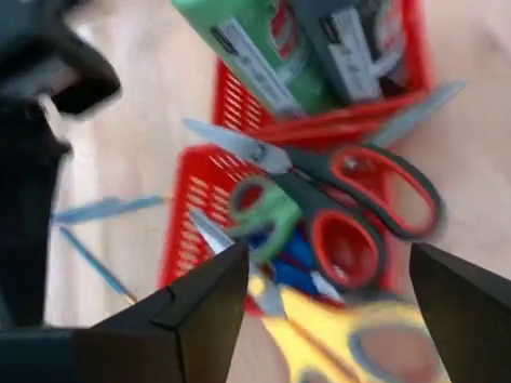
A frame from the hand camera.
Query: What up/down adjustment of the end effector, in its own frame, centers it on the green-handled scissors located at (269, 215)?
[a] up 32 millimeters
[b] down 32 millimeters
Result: b
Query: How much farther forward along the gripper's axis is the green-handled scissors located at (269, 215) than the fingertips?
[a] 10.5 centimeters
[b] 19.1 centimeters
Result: a
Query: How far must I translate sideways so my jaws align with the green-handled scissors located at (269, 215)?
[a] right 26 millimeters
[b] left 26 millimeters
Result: b
